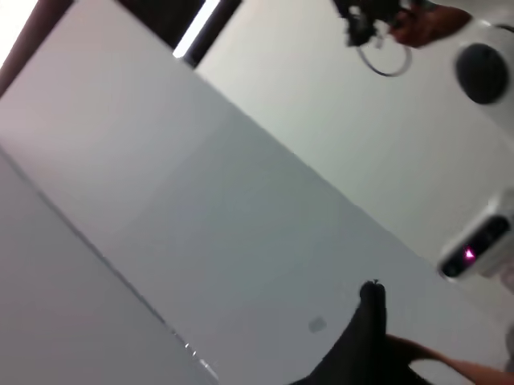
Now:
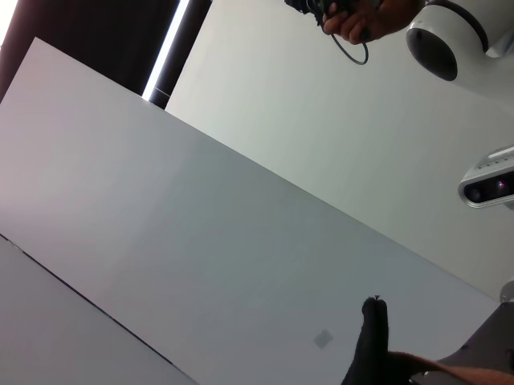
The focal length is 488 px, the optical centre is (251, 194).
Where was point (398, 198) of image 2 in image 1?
[403, 207]
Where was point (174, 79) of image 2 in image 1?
[204, 49]
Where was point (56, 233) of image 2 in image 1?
[75, 180]
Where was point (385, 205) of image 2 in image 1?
[389, 211]
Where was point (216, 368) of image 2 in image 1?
[210, 335]
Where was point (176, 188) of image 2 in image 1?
[199, 156]
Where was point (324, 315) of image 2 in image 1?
[323, 303]
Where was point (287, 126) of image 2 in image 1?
[307, 117]
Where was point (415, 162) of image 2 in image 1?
[427, 174]
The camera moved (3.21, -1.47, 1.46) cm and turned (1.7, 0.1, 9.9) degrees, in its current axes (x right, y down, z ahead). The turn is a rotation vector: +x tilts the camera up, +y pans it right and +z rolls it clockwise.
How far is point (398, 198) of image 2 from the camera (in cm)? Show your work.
In image 1: (403, 207)
Lens distortion: small
Corrected for the turn = (403, 207) rotated by (-1.7, -0.1, -9.9) degrees = (403, 195)
Shift in x = 403 − 398 = 5 px, too small to triangulate
Depth ≈ 263.3 cm
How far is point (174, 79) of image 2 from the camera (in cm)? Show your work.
In image 1: (204, 49)
Lens distortion: small
Corrected for the turn = (204, 49) rotated by (-1.7, -0.1, -9.9) degrees = (181, 75)
Shift in x = 181 − 174 = 7 px, too small to triangulate
Depth ≈ 408.7 cm
